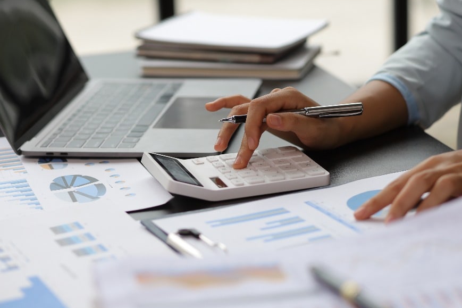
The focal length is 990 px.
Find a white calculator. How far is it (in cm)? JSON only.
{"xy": [238, 180], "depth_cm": 85.3}
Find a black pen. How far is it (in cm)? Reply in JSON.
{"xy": [310, 113], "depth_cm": 92.9}
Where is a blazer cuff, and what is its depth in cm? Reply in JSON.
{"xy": [404, 93], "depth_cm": 103.1}
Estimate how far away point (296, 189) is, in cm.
85.4
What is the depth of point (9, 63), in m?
0.999
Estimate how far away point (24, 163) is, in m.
0.935
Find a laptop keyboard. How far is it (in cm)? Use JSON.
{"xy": [114, 116], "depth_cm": 103.3}
